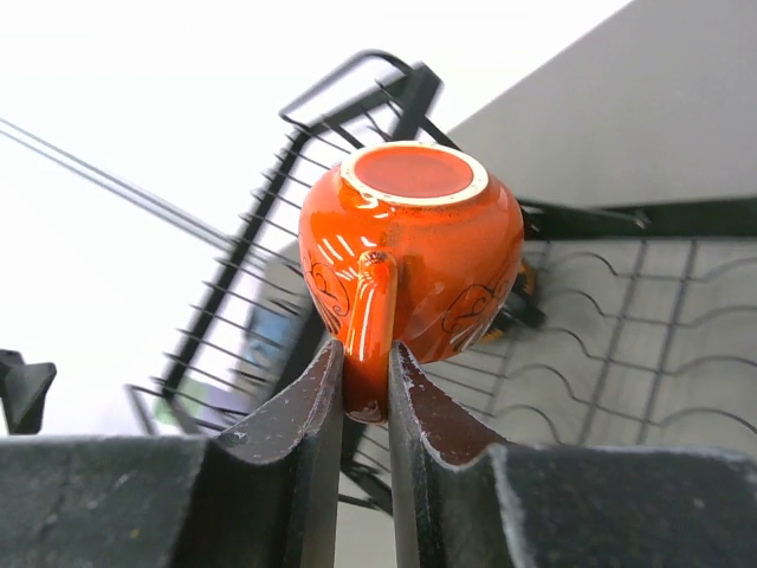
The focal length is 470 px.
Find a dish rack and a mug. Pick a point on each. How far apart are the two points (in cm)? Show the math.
Dish rack: pixel (642, 357), depth ≈ 32.8 cm
Mug: pixel (411, 231), depth ≈ 14.1 cm
Gap across the image ≈ 19.1 cm
Depth gap = 32.8 - 14.1 = 18.7 cm
Distance = sqrt(gap across the image^2 + depth gap^2) = sqrt(19.1^2 + 18.7^2) = 26.7 cm
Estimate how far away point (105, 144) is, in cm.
87.6
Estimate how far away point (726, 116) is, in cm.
38.1
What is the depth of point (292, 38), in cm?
66.6
